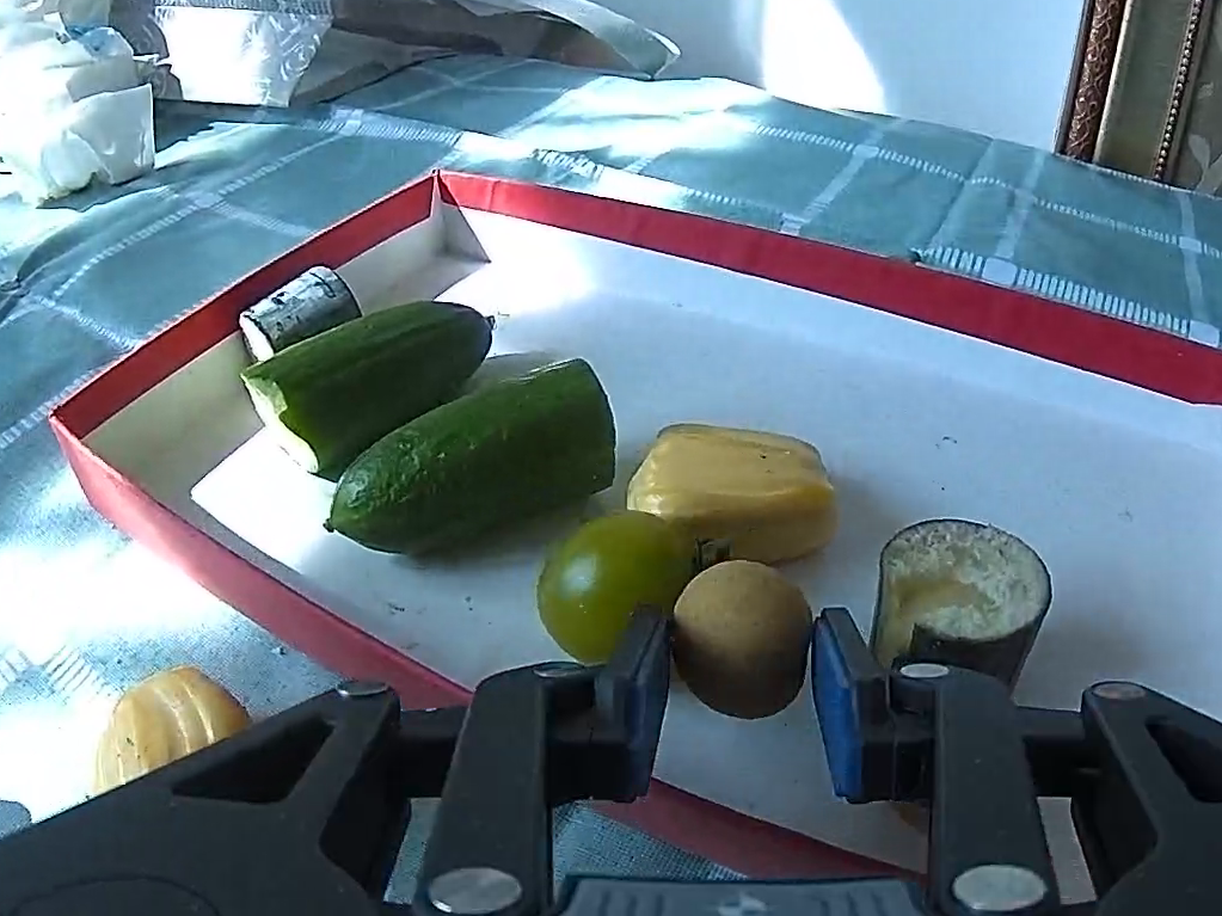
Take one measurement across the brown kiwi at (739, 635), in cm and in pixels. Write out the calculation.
Physical span ≈ 2.5 cm
Edge pixels: (728, 716), (749, 562)
Span in pixels = √((749 − 728)² + (716 − 562)²) = 155 px
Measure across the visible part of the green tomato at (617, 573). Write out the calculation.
Physical span ≈ 3.5 cm
Edge pixels: (546, 629), (679, 527)
Span in pixels = √((679 − 546)² + (629 − 527)²) = 168 px
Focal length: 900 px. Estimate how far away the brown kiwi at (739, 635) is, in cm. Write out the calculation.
Distance from the camera = focal length × physical span ÷ span in pixels = 900 × 2.5 ÷ 155 = 14.5 cm
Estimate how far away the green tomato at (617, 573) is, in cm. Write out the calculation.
Distance from the camera = focal length × physical span ÷ span in pixels = 900 × 3.5 ÷ 168 = 18.8 cm
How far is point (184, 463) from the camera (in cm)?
22.9
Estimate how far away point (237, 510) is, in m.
0.218
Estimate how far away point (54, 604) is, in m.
0.184
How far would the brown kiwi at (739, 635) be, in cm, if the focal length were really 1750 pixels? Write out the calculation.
Distance from the camera = focal length × physical span ÷ span in pixels = 1750 × 2.5 ÷ 155 = 28.2 cm
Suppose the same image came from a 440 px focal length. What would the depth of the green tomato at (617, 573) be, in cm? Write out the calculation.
Distance from the camera = focal length × physical span ÷ span in pixels = 440 × 3.5 ÷ 168 = 9.2 cm
